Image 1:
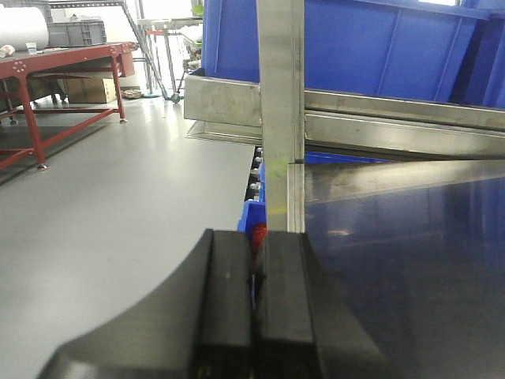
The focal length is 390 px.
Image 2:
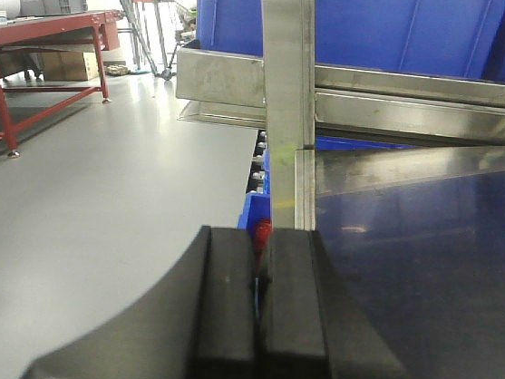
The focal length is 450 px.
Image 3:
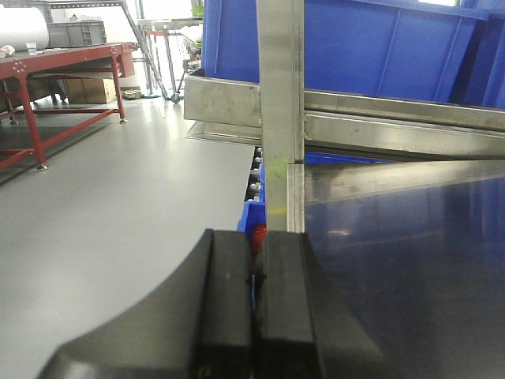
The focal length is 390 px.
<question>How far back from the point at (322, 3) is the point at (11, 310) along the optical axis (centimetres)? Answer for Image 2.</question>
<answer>93 centimeters</answer>
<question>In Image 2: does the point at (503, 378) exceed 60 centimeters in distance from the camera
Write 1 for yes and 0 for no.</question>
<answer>0</answer>
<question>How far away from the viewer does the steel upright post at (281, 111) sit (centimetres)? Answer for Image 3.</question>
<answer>57 centimeters</answer>
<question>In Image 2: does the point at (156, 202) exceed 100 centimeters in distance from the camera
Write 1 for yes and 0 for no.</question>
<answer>1</answer>
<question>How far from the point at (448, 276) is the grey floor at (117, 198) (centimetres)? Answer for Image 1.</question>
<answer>222 centimeters</answer>
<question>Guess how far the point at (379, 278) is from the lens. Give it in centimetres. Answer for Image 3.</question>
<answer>33 centimeters</answer>
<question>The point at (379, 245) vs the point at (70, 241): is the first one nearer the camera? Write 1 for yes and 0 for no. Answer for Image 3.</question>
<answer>1</answer>
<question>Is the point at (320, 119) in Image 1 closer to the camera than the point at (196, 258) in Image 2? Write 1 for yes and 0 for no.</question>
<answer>0</answer>
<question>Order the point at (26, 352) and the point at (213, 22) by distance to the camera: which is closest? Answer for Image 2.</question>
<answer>the point at (213, 22)</answer>
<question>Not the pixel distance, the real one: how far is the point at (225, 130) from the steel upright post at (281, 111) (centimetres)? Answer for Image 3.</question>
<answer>11 centimeters</answer>
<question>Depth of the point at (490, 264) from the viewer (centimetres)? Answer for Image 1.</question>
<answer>35 centimeters</answer>
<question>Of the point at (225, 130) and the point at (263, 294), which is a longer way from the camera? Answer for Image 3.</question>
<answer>the point at (225, 130)</answer>
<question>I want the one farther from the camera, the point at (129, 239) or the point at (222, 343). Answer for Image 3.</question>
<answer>the point at (129, 239)</answer>
